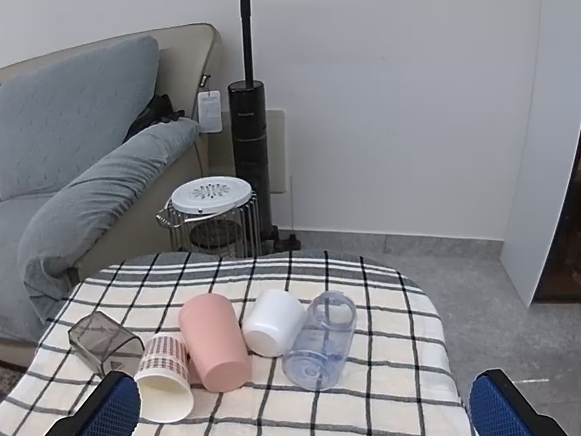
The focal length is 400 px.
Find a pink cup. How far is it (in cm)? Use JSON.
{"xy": [210, 330], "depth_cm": 43.7}
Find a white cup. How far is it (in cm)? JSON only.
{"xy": [271, 328], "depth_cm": 45.6}
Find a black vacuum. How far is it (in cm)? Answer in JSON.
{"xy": [246, 97], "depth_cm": 105.9}
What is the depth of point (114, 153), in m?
0.828
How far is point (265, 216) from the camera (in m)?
1.329
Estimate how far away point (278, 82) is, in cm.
127.8
